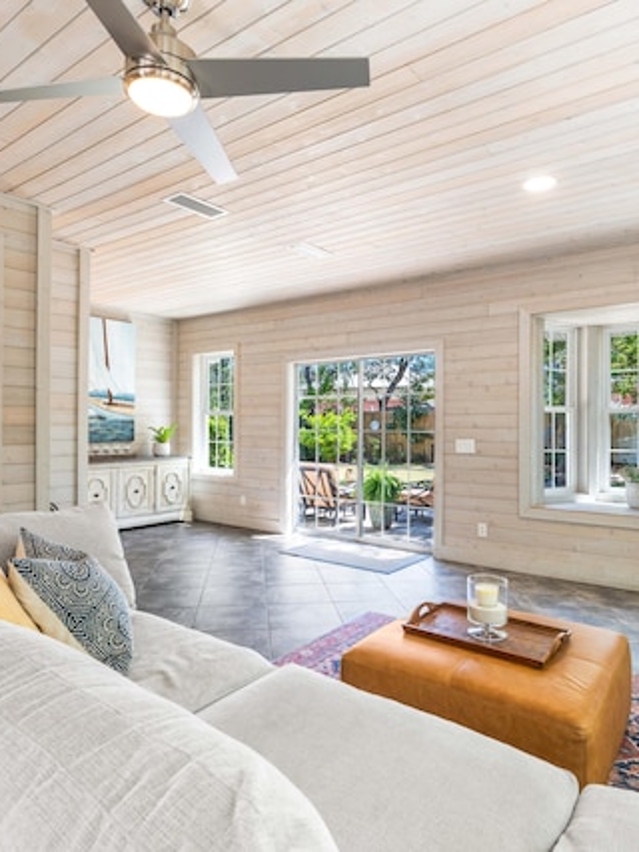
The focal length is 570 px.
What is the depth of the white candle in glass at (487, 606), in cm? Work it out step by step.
Opposite edges: (487, 573), (487, 638)
Real size ≈ 25.1 cm
Size in pixels = 638 - 573 = 65 px
Distance from the camera = focal length × real size / size in pixels = 570 × 25.1 / 65 = 220.1 cm
